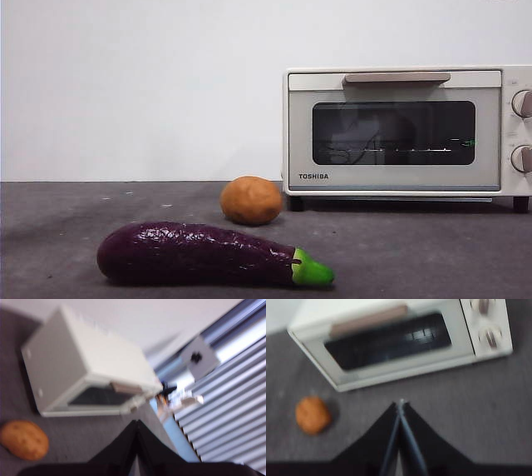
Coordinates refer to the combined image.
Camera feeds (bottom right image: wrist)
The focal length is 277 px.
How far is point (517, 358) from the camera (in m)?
0.520
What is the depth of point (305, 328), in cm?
47.1
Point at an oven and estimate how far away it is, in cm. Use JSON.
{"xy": [403, 309], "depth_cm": 42.3}
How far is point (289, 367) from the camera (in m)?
0.767
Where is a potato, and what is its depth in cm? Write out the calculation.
Pixel: (312, 414)
Edge pixels: (299, 402), (324, 428)
Size in pixels = √((324 − 299)² + (428 − 402)²) = 36 px
True size ≈ 7.4 cm
Distance = focal length × true size / size in pixels = 277 × 7.4 / 36 = 56.9 cm
